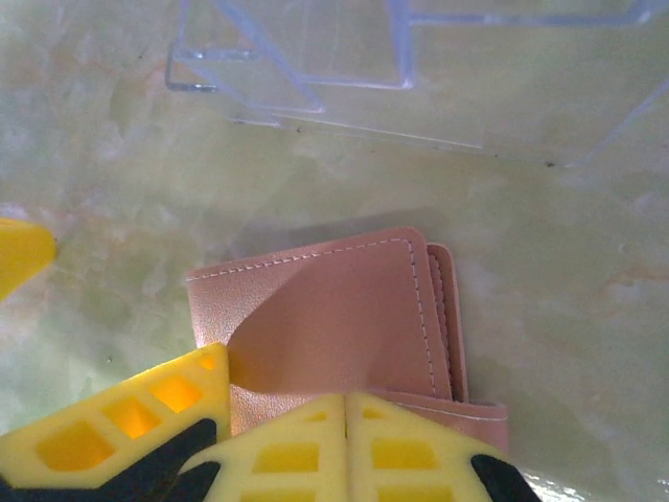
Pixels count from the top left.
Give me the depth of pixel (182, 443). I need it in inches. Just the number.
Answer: 3.1
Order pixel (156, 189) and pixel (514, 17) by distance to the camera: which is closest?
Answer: pixel (514, 17)
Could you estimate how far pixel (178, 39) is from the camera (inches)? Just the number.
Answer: 5.4
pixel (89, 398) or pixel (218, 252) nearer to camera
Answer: pixel (89, 398)
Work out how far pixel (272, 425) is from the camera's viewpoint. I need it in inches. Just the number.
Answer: 2.9
